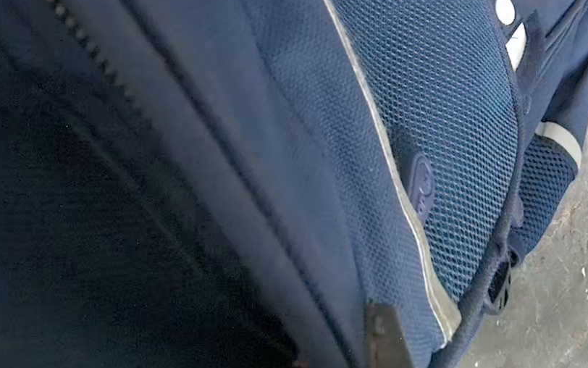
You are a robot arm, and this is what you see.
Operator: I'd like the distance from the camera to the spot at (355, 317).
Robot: Depth: 8.8 centimeters.
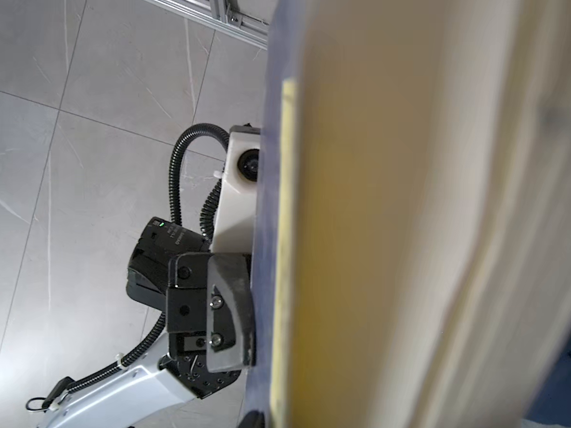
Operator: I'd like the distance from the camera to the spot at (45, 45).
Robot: Depth: 76.2 centimeters.
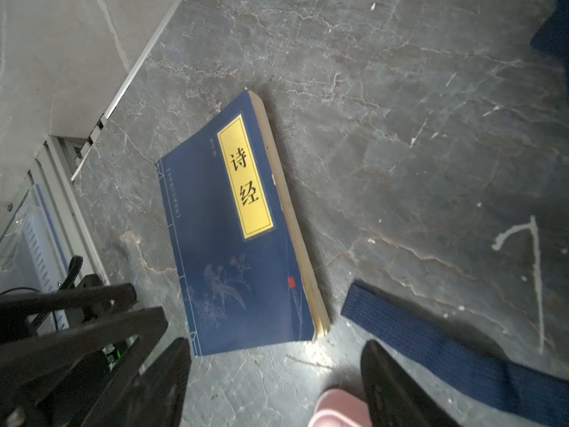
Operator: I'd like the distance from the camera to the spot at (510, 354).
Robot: Depth: 14.2 centimeters.
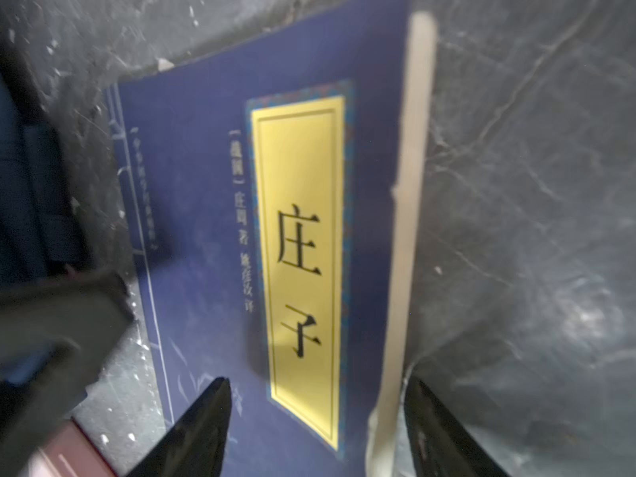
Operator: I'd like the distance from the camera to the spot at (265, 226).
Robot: Depth: 10.4 centimeters.
